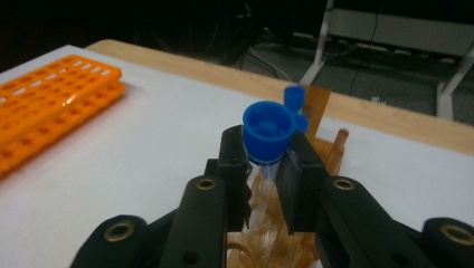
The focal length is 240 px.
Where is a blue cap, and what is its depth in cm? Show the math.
Pixel: (268, 118)
Edge pixels: (269, 102), (269, 162)
Apparent size = 162 - 102 = 60 px
Actual size ≈ 2.1 cm
Depth = focal length × actual size / apparent size = 240 × 2.1 / 60 = 8.4 cm
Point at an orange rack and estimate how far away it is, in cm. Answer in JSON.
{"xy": [59, 94], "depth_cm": 32.7}
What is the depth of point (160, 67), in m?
0.512
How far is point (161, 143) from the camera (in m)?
0.322
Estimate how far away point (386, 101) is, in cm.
140.9
